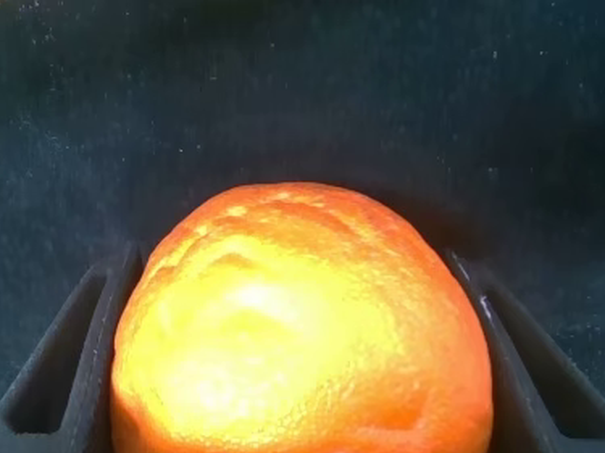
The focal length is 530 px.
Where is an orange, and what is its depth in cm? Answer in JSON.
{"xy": [304, 373], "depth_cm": 7.4}
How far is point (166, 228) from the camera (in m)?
0.119
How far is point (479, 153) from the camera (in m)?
0.114
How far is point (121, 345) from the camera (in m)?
0.090
